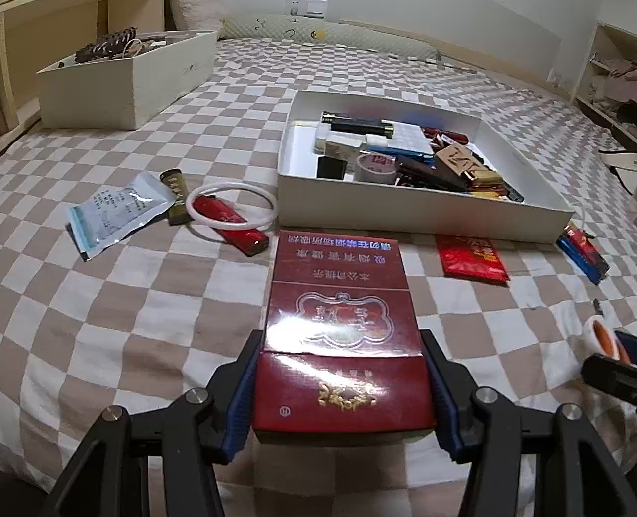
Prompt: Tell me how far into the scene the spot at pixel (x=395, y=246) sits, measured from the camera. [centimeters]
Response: About 13.4 cm from the camera.

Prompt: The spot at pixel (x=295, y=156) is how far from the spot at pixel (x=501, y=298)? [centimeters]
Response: About 26.8 cm apart.

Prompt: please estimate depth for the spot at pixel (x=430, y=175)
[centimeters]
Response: I'd estimate 27.6 cm.

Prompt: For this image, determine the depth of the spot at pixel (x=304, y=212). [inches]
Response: The camera is 9.6 in from the spot at pixel (x=304, y=212).

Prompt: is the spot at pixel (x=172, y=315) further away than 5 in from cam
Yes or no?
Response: yes

